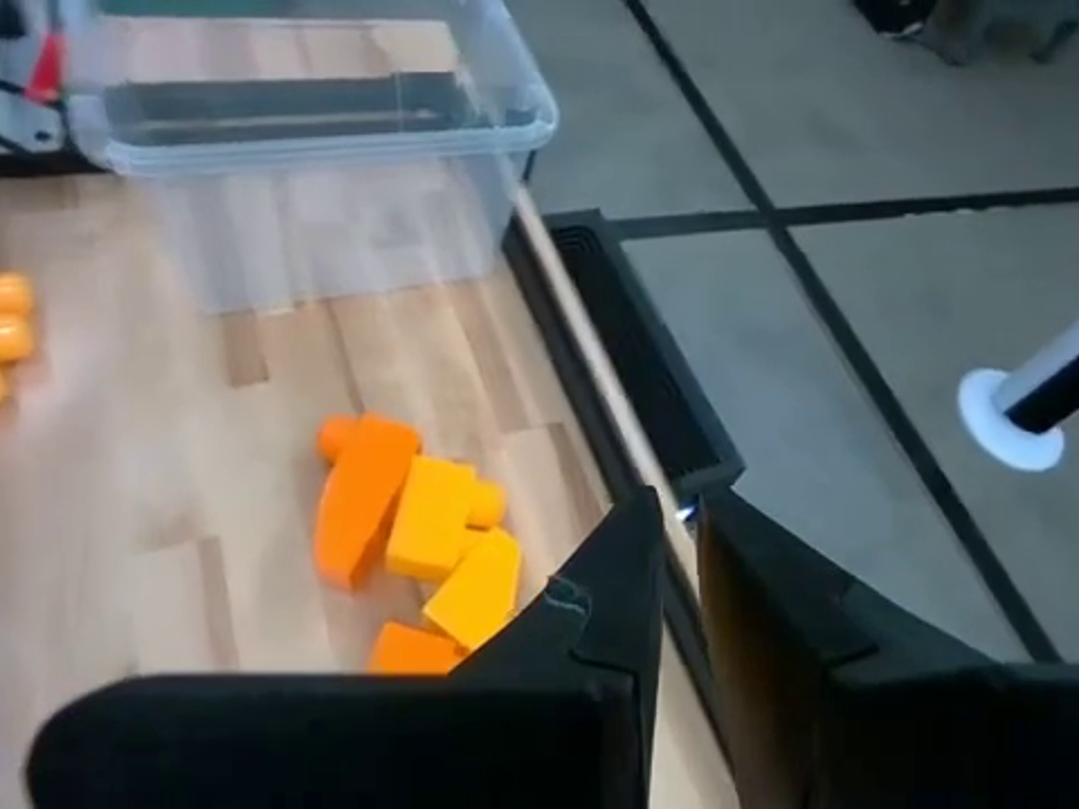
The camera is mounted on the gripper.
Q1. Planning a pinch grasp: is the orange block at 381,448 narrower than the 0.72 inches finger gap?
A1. no

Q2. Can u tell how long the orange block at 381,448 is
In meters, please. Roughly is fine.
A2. 0.10 meters

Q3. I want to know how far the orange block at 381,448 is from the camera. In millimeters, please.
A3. 429 millimeters

